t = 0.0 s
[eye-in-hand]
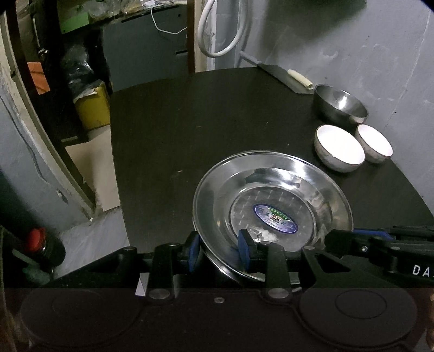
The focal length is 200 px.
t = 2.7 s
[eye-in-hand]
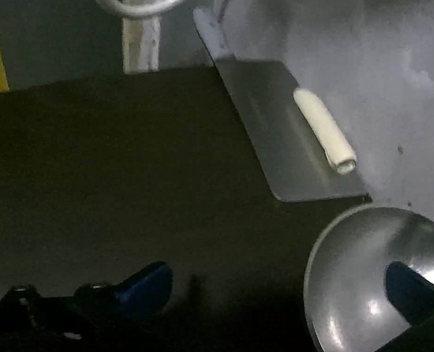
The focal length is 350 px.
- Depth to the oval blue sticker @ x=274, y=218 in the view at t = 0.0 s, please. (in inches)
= 7.7
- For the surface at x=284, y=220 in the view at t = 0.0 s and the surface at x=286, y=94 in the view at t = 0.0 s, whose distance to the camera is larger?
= surface at x=286, y=94 in the view at t = 0.0 s
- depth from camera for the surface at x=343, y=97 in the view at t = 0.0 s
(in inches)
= 14.0
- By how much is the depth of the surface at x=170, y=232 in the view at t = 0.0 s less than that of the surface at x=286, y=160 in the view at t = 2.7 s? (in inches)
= 2.3
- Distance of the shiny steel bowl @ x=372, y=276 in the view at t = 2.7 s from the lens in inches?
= 6.9
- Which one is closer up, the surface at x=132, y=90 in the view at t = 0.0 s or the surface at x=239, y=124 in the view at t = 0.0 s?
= surface at x=239, y=124 in the view at t = 0.0 s
